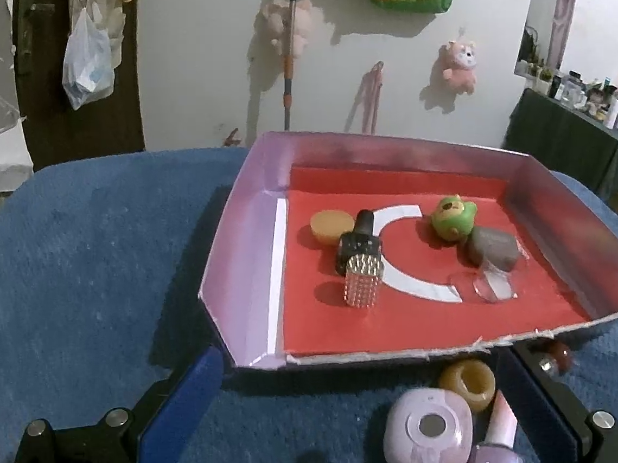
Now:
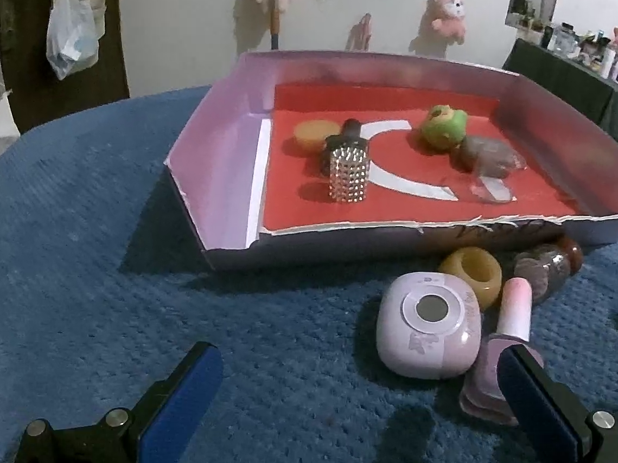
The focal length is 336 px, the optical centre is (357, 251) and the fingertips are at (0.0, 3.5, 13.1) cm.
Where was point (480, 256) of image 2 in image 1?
[478, 368]
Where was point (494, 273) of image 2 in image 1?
[488, 384]
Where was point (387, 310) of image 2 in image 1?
[394, 426]
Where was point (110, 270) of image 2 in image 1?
[137, 360]
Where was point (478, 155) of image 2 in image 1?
[485, 252]
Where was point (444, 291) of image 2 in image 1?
[443, 410]
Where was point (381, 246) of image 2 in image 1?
[392, 364]
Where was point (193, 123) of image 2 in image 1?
[221, 240]
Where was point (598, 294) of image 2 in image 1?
[584, 389]
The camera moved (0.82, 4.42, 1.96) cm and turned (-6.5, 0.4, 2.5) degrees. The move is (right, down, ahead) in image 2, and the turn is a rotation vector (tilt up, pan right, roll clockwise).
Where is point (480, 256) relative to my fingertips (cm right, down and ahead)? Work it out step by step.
In image 1: (478, 368)
Lens distortion: too large to triangulate
Depth by eye ~ 17.2 cm
Right of the camera ~ 6.6 cm
Down from the camera ~ 0.3 cm
Offset = (right, down, depth) - fingertips = (6.6, 0.3, 17.2) - (0.0, 3.5, 13.1) = (6.6, -3.2, 4.1) cm
Would closing now pinch that exact spot? no
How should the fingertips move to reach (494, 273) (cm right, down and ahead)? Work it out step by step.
In image 1: (488, 384)
Lens distortion: too large to triangulate
Depth by eye ~ 16.7 cm
Right of the camera ~ 7.2 cm
Down from the camera ~ 1.2 cm
Offset = (right, down, depth) - fingertips = (7.2, 1.2, 16.7) - (0.0, 3.5, 13.1) = (7.2, -2.3, 3.6) cm
Would closing now pinch that exact spot? no
